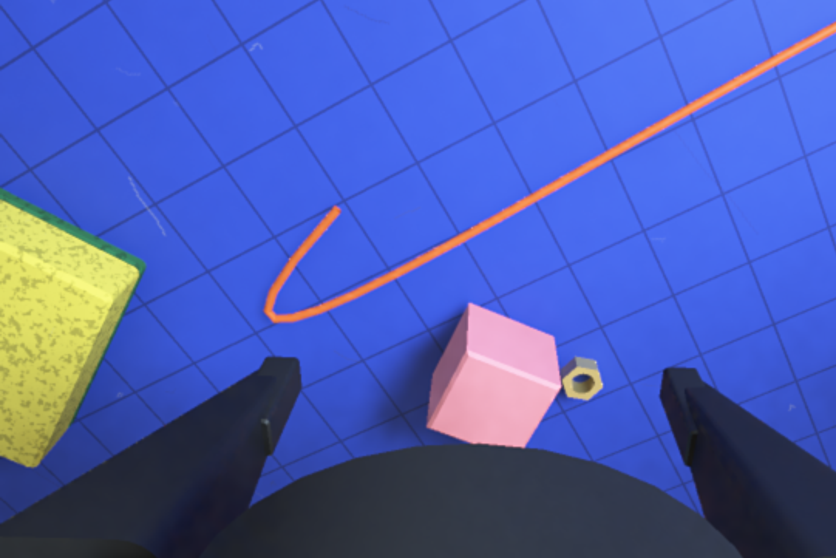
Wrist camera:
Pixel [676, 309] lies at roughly 0.31 metres from the camera.
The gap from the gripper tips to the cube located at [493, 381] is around 0.10 metres.
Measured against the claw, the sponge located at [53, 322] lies left.
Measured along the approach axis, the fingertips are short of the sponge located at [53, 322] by 0.09 metres.
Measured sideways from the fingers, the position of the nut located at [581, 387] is 0.04 metres right.
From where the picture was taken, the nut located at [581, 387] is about 0.32 metres away.
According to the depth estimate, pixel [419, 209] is 0.28 metres from the camera.
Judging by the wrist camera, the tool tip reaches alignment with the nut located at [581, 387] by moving down.
